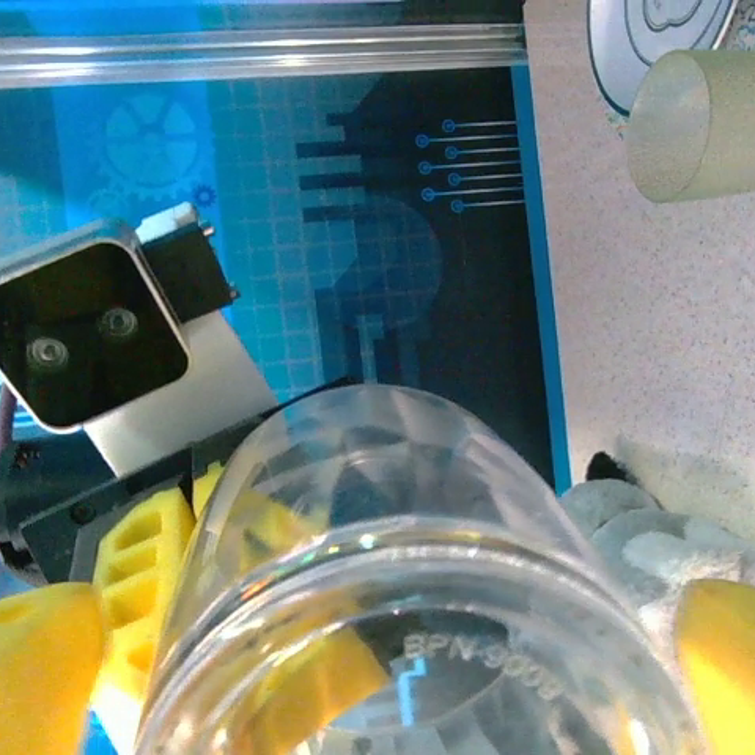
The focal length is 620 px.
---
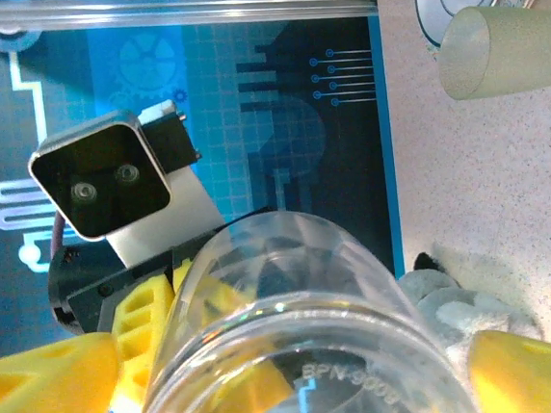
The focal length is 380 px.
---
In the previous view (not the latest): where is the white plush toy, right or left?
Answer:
right
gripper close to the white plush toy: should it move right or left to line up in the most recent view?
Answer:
right
